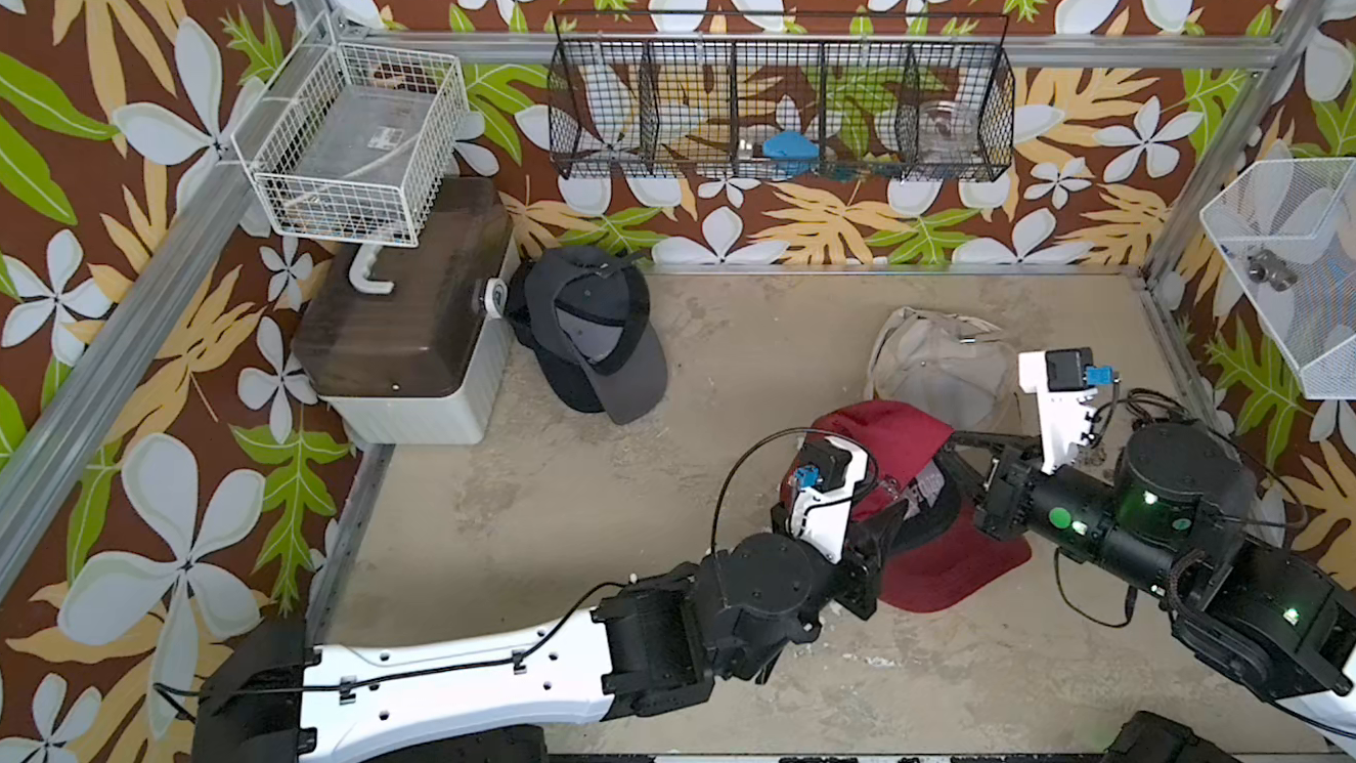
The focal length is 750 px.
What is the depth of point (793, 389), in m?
1.085
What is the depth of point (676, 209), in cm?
118.6
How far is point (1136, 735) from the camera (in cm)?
68.5
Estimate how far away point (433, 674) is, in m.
0.457
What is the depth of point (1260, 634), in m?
0.441
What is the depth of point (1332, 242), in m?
0.885
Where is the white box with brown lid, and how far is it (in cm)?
(397, 342), 93.5 cm
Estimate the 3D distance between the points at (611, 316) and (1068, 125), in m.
0.711
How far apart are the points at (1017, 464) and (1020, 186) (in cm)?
73.0
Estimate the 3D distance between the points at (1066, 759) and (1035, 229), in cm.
76.2
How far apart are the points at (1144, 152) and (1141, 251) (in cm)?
21.0
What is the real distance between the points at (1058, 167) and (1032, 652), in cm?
68.4
